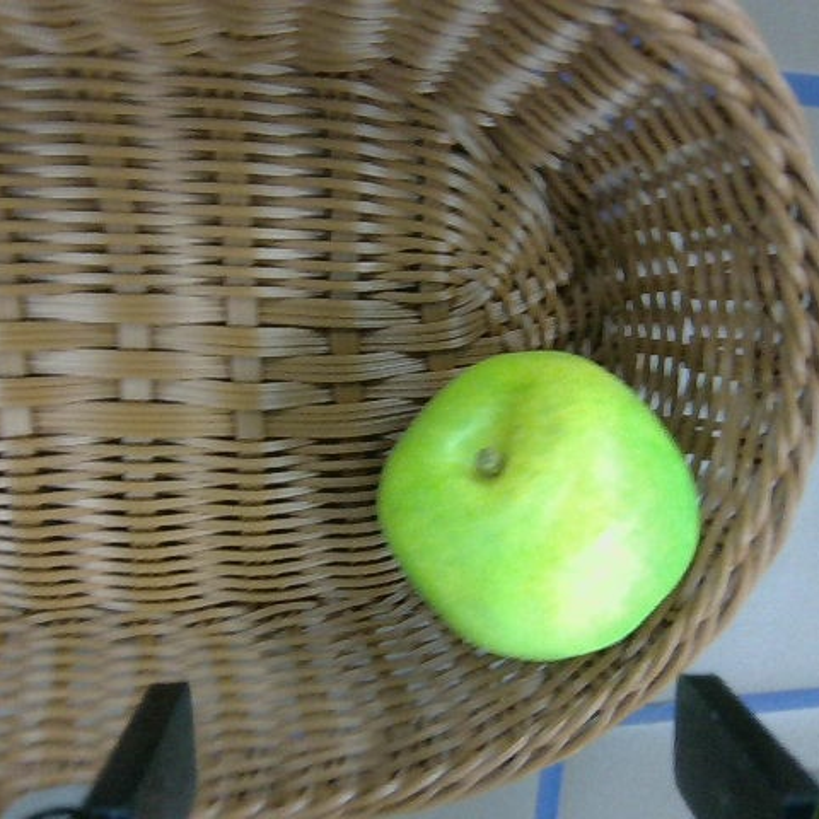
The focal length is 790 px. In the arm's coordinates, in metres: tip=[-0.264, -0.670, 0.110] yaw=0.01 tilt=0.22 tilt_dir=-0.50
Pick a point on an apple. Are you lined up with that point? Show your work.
Apple: pixel (540, 451)
Spot straight below the gripper: (343, 515)
Error right in the image ≈ 0.042 m
Error up in the image ≈ 0.036 m
Image right, in the arm's axes = (cos(yaw), sin(yaw)) = (cos(0.01), sin(0.01)) = (1.000, 0.010)
Image up, in the arm's axes = (-sin(yaw), cos(yaw)) = (-0.010, 1.000)
Move = error right × image right + error up × image up = 0.042 × (1.000, 0.010) + 0.036 × (-0.010, 1.000) = (0.042, 0.036) m
Target = tip + move = (-0.264, -0.670) + (0.042, 0.036) = (-0.222, -0.634) m
Distance to move = √(0.042² + 0.036²) = 0.055 m
Lined up (within 0.02 m)? 0.055 ≥ 0.02, so no
